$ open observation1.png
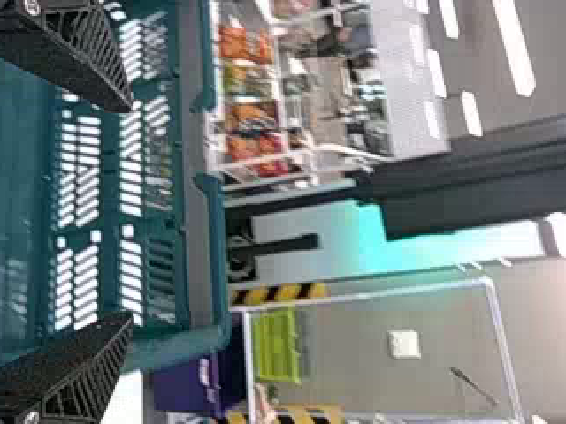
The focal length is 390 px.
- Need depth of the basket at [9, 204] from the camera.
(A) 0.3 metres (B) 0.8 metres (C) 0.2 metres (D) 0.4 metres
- D
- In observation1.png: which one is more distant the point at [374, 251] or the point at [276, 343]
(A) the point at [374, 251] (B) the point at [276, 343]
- A
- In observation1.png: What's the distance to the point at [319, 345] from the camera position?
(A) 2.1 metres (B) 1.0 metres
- A
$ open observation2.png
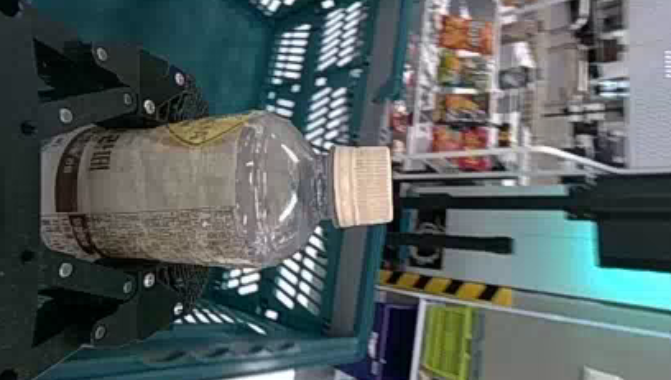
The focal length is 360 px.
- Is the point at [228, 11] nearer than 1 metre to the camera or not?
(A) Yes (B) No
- A
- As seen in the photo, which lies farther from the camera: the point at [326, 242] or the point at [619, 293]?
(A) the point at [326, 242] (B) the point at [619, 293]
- B
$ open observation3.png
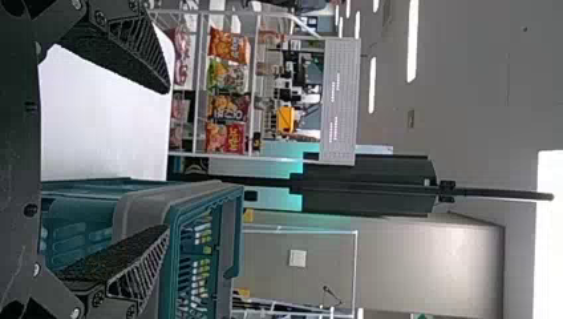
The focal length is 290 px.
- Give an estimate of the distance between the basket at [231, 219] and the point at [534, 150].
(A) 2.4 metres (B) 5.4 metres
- A
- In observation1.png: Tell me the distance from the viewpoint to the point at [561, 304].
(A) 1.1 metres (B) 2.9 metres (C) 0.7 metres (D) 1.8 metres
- D
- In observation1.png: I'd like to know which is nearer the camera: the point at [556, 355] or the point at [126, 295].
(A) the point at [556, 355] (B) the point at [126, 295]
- B
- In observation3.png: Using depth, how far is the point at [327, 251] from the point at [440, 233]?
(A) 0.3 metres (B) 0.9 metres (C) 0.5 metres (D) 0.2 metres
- B
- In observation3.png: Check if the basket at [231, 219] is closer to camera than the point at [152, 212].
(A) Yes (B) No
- B
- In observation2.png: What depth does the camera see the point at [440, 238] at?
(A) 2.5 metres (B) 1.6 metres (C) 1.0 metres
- B
